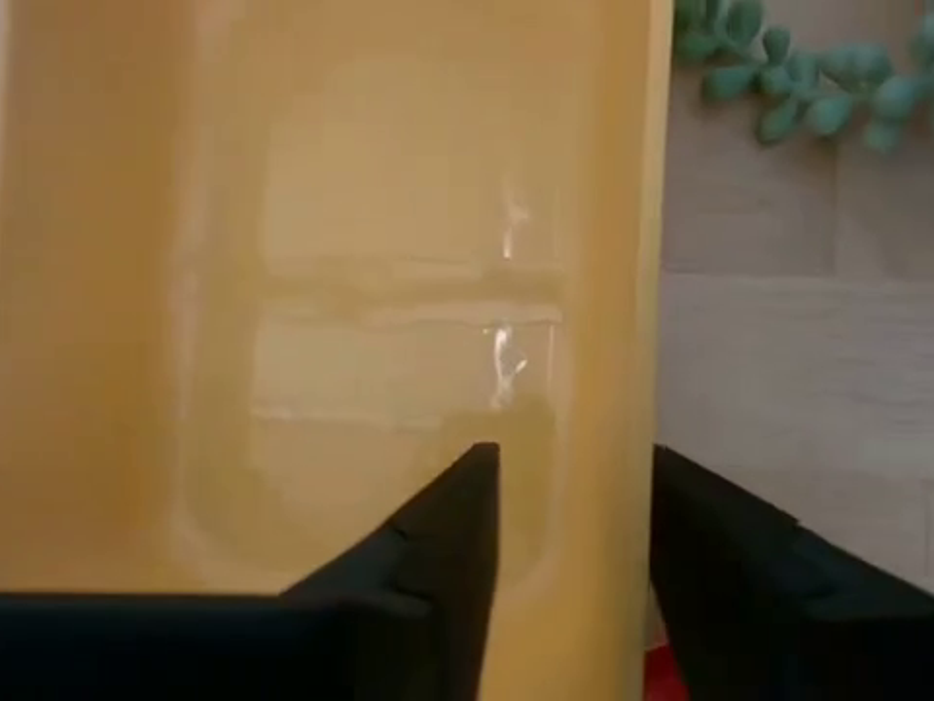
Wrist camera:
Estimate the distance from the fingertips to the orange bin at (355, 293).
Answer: approximately 3.3 inches
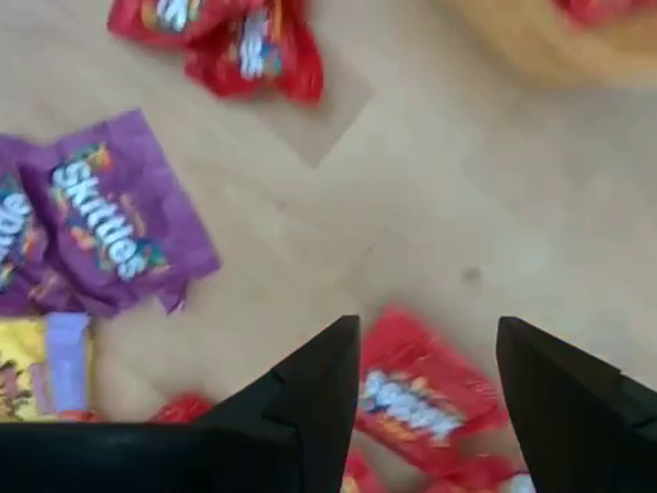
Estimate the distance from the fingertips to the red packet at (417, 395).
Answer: approximately 4.7 inches
